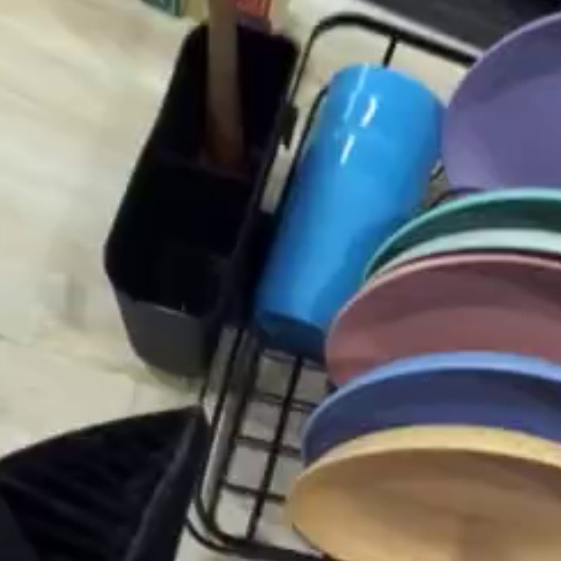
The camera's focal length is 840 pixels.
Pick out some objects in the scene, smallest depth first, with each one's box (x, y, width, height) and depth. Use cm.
light blue cup: [255, 64, 186, 295], 44.5 cm
black utensil holder: [103, 25, 196, 352], 46.6 cm

